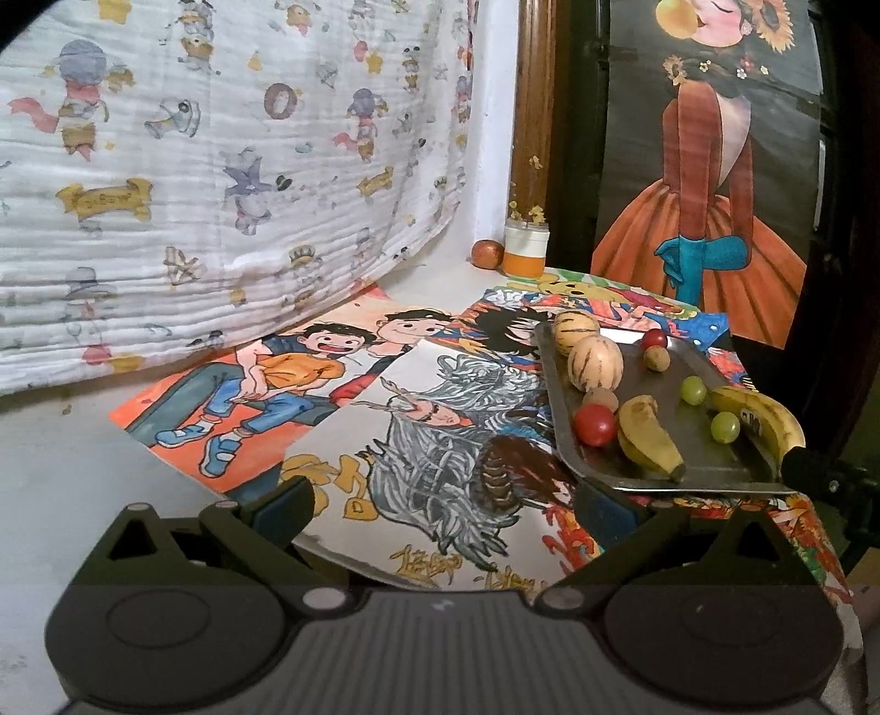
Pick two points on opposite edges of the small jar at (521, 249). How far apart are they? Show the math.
Real span: about 7.8 cm
Opposite edges: (504, 247), (546, 252)
Apparent span = sqrt((546 - 504)^2 + (252 - 247)^2) = 42 px
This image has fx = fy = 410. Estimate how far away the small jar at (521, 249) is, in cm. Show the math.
Depth = focal length * real span / apparent span = 410 * 7.8 / 42 = 76.1 cm
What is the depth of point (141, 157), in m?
0.186
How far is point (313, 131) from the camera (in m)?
0.315
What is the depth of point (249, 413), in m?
0.269
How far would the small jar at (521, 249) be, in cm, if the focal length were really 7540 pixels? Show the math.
Depth = focal length * real span / apparent span = 7540 * 7.8 / 42 = 1400.3 cm
